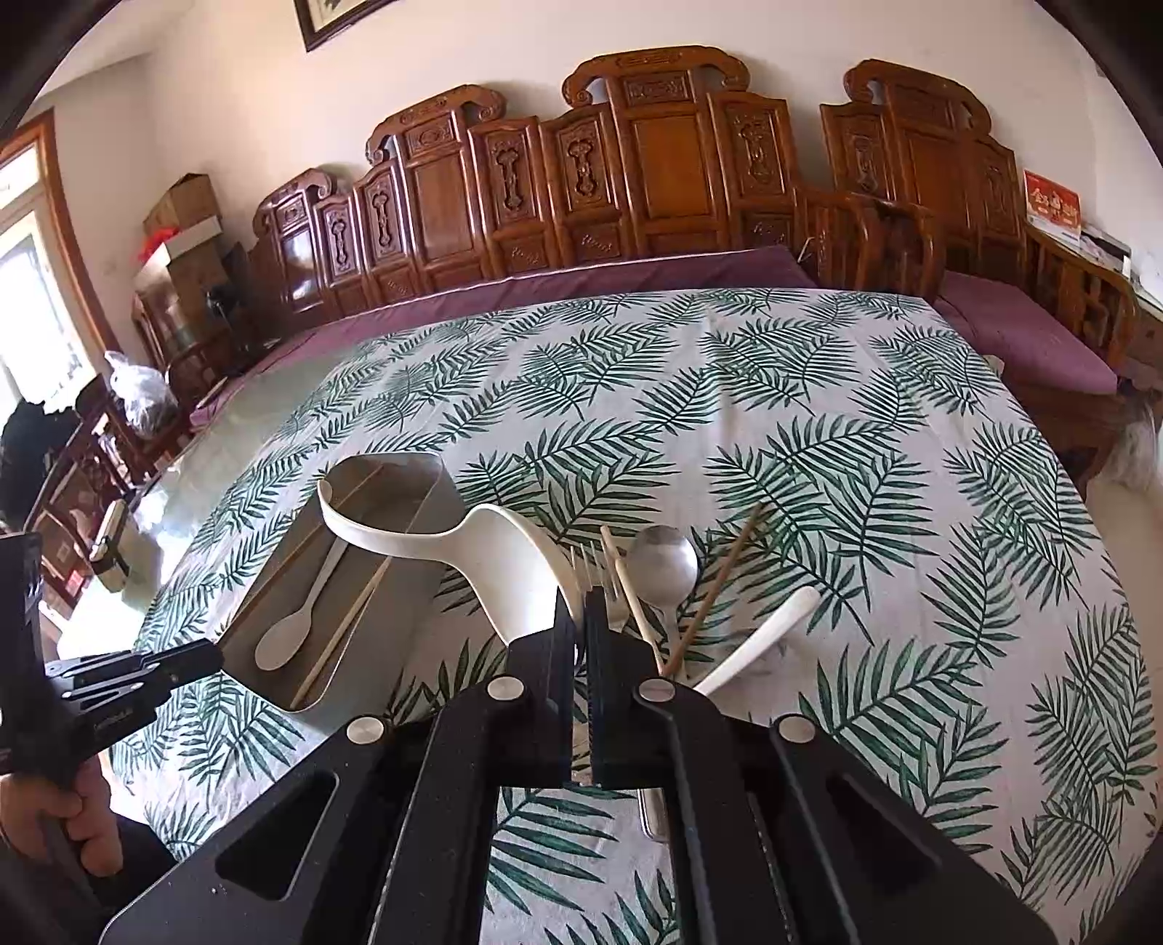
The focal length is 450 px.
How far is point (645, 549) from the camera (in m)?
0.270
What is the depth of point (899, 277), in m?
0.613
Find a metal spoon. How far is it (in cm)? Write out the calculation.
Location: (660, 559)
Endpoints: (641, 598), (697, 563)
Apparent span = sqrt((697 - 641)**2 + (598 - 563)**2) = 66 px
Real span ~ 3.9 cm
Depth = focal length * real span / apparent span = 450 * 3.9 / 66 = 26.6 cm
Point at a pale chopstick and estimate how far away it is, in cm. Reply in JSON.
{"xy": [745, 536], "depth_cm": 27.3}
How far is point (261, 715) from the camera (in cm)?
23.5
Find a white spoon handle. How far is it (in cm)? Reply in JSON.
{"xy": [805, 598], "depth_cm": 19.6}
